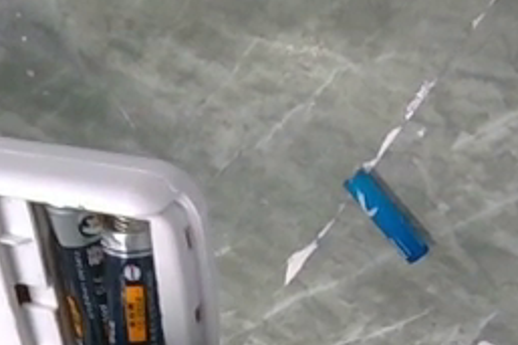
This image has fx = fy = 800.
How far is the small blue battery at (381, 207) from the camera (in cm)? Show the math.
Real size ~ 4.2 cm
Endpoints: (354, 176), (423, 256)
Apparent size = sqrt((423 - 354)**2 + (256 - 176)**2) = 106 px
Distance from the camera = focal length * real size / apparent size = 800 * 4.2 / 106 = 31.7 cm
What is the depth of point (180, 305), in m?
0.13
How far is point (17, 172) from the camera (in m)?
0.13
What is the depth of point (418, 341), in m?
0.34
